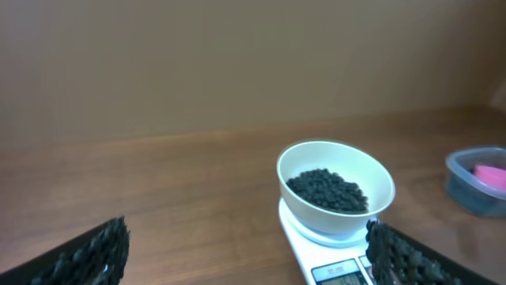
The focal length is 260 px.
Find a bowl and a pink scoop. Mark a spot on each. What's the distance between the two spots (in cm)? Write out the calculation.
Bowl: pixel (313, 154), depth ≈ 45.3 cm
Pink scoop: pixel (491, 174), depth ≈ 47.1 cm
Gap in the image plane ≈ 33.8 cm
Depth gap = 47.1 - 45.3 = 1.8 cm
Distance = √(gap in the image plane² + depth gap²) = √(33.8² + 1.8²) = 33.8 cm
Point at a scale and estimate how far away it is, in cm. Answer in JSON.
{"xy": [334, 264], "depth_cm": 34.6}
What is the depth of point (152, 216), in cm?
42.8
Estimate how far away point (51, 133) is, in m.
0.56
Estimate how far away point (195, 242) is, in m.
0.39
